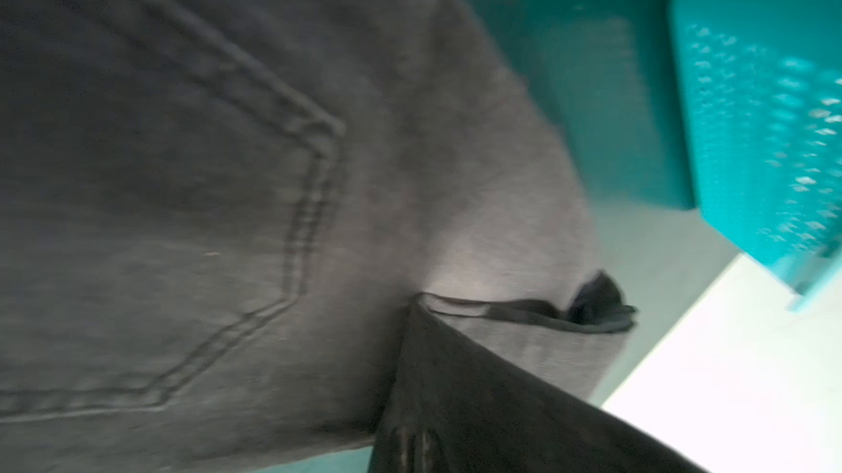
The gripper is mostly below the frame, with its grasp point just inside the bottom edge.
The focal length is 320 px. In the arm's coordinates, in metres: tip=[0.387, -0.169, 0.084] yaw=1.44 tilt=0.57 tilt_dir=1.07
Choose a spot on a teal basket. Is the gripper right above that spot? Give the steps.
Teal basket: pixel (776, 54)
Where the gripper would land: (341, 309)
Gap right in the image: about 0.170 m
Gap up in the image: about 0.084 m
Image right, in the arm's axes = (cos(yaw), sin(yaw)) = (cos(1.44), sin(1.44)) = (0.130, 0.991)
Image up, in the arm's axes = (-sin(yaw), cos(yaw)) = (-0.991, 0.130)
Move = gap right * image right + gap up * image up = 0.170 * (0.130, 0.991) + 0.084 * (-0.991, 0.130) = (-0.061, 0.179) m
New position = tip + move = (0.387, -0.169) + (-0.061, 0.179) = (0.326, 0.010) m
Length of the move = sqrt((-0.061)^2 + 0.179^2) = 0.189 m
Lined up (within 0.02 m)? 0.189 >= 0.02, so no
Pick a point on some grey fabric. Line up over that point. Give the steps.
Grey fabric: pixel (241, 163)
Where the gripper would land: (341, 309)
Gap right in the image: about -0.020 m
Gap up in the image: about 0.064 m
Image right, in the arm's axes = (cos(yaw), sin(yaw)) = (cos(1.44), sin(1.44)) = (0.130, 0.991)
Image up, in the arm's axes = (-sin(yaw), cos(yaw)) = (-0.991, 0.130)
Move = gap right * image right + gap up * image up = -0.020 * (0.130, 0.991) + 0.064 * (-0.991, 0.130) = (-0.066, -0.011) m
New position = tip + move = (0.387, -0.169) + (-0.066, -0.011) = (0.321, -0.180) m
Length of the move = sqrt((-0.066)^2 + (-0.011)^2) = 0.067 m
Lined up before moving (within 0.02 m)? 0.067 >= 0.02, so no
